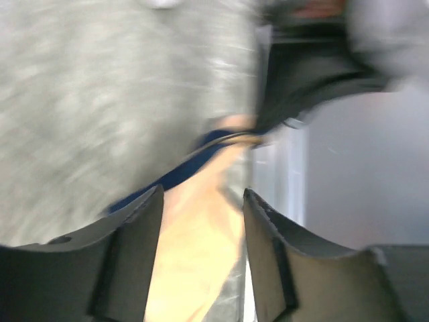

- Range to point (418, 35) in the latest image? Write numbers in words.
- fourteen centimetres
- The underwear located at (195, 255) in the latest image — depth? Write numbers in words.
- thirty-three centimetres
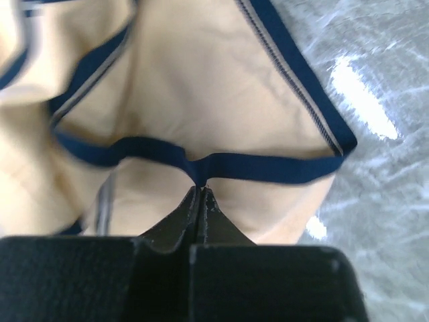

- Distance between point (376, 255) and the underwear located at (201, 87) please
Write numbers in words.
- fifteen centimetres
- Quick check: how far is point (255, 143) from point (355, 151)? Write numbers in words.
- six centimetres
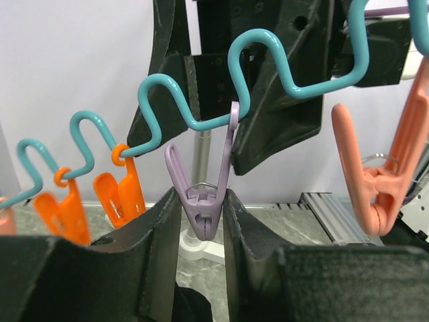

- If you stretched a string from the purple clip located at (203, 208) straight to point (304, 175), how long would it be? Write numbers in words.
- sixty-two centimetres
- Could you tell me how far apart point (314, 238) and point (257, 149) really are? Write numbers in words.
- fifty-four centimetres
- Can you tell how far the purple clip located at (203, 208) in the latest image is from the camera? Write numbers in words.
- thirteen centimetres
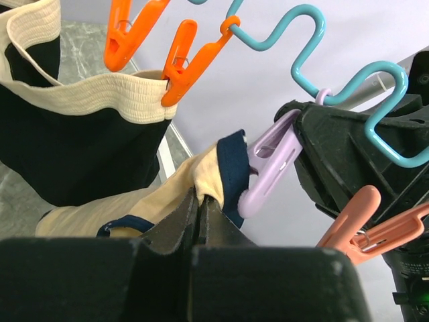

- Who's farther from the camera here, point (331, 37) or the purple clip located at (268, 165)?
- point (331, 37)
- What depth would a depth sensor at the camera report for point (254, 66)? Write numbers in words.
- fifty-five centimetres
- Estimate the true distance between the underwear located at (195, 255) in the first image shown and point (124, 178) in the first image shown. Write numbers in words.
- thirteen centimetres
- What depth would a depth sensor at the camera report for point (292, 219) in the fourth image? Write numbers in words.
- sixty-four centimetres
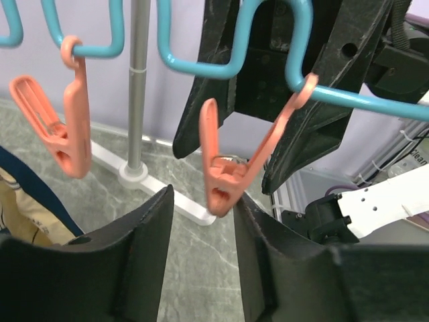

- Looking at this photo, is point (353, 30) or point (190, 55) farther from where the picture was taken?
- point (190, 55)
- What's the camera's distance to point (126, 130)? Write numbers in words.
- sixty-four centimetres
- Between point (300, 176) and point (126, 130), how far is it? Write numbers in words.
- forty-six centimetres
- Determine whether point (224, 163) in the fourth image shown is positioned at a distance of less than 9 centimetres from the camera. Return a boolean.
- false
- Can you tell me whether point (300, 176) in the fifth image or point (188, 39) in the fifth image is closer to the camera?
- point (188, 39) in the fifth image
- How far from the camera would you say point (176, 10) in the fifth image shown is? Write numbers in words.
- forty-nine centimetres
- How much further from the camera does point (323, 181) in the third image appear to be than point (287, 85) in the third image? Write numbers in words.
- sixty centimetres
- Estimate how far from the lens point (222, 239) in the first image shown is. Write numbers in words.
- thirty-five centimetres
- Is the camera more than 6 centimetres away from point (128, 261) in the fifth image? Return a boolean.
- true
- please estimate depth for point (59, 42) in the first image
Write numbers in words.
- thirty-two centimetres
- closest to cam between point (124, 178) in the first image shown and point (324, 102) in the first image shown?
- point (324, 102) in the first image shown
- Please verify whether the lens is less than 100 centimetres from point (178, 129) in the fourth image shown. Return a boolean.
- true
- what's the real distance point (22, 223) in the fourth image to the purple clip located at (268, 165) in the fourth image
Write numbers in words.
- thirty-three centimetres
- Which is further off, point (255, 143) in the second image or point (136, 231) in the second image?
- point (136, 231) in the second image
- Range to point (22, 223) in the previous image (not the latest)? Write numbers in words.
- thirty-two centimetres
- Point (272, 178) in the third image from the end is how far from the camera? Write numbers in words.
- sixty-nine centimetres
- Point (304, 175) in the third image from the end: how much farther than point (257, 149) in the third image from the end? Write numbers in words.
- fifty-eight centimetres
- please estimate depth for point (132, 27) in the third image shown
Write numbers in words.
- forty-seven centimetres
